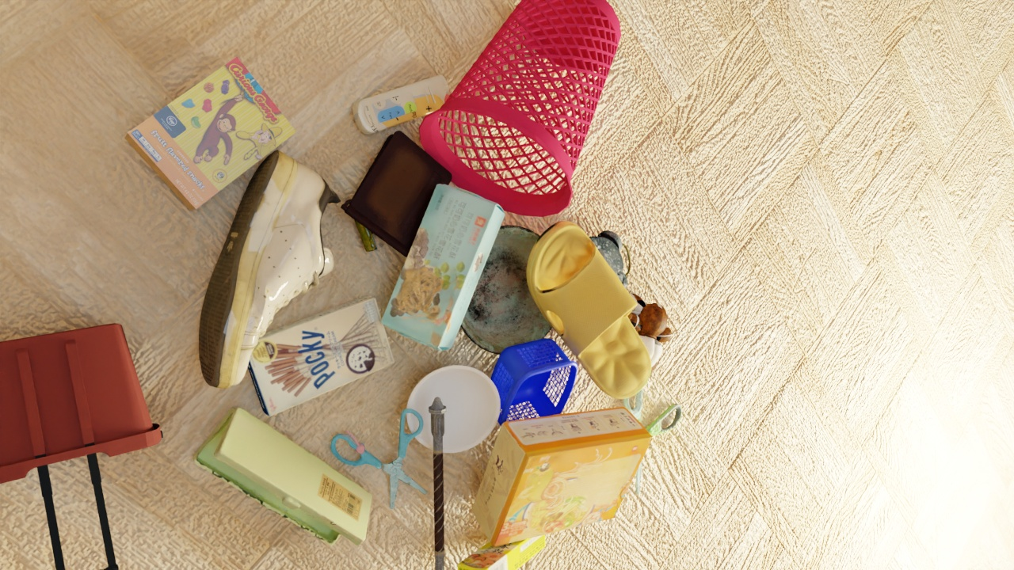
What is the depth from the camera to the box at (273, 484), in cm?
77.0
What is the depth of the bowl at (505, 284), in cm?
89.6
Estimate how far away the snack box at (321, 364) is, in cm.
79.0
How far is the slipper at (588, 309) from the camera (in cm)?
89.4
